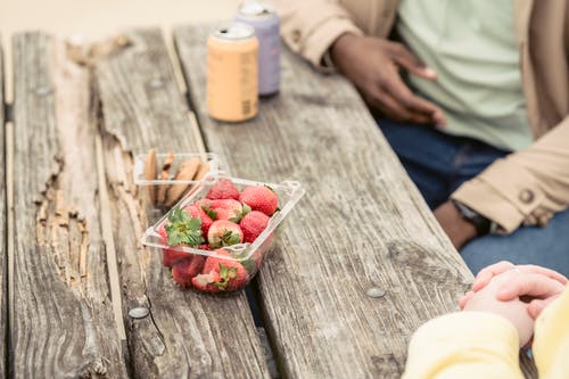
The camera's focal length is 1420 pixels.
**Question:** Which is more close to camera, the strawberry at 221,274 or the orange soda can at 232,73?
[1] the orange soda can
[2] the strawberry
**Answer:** 2

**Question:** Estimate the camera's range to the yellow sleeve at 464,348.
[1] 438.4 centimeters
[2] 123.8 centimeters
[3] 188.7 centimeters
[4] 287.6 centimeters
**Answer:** 2

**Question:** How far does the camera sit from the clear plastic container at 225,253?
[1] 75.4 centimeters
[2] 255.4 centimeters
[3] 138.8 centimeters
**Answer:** 3

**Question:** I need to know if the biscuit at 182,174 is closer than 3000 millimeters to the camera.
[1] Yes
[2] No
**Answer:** 1

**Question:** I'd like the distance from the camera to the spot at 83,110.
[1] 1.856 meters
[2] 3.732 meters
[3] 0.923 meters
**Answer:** 1

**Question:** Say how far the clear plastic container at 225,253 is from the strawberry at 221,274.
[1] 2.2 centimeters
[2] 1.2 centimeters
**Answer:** 1

